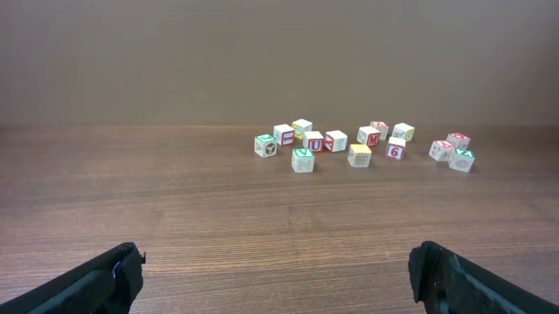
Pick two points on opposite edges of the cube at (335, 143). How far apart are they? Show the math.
Real size ~ 4.4 cm
Edges: (334, 152), (337, 130)
Apparent size = sqrt((337 - 334)**2 + (152 - 130)**2) = 22 px
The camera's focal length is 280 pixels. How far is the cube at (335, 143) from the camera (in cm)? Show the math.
Depth = focal length * real size / apparent size = 280 * 4.4 / 22 = 56.0 cm
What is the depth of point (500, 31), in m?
0.596
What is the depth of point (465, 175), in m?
0.494
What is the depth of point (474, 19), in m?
0.576
